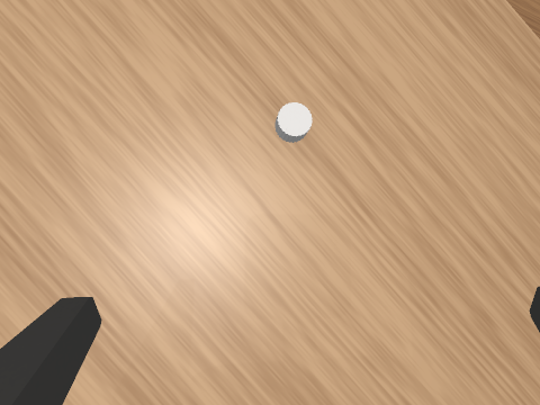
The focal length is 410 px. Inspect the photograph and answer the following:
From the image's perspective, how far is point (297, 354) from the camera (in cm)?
19.3

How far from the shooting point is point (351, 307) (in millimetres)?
198

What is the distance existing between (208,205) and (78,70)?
0.087 m

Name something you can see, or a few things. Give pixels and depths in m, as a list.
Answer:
- cap [293,122]: 0.193 m

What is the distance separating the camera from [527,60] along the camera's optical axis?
0.223 meters

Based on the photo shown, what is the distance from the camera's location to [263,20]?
21.0 centimetres

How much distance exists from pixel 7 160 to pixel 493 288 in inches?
9.46

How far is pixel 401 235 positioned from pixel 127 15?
17.2 centimetres

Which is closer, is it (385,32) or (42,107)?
(42,107)

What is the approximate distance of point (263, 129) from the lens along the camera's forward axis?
0.204 metres

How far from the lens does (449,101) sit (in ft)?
0.706

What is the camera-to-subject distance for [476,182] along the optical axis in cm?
21.1

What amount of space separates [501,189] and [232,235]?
0.473ft

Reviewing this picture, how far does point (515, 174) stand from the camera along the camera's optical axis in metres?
0.214

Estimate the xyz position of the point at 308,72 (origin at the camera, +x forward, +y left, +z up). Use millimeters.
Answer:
(209, -20, 66)

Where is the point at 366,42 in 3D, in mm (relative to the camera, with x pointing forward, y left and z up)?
(214, -51, 85)
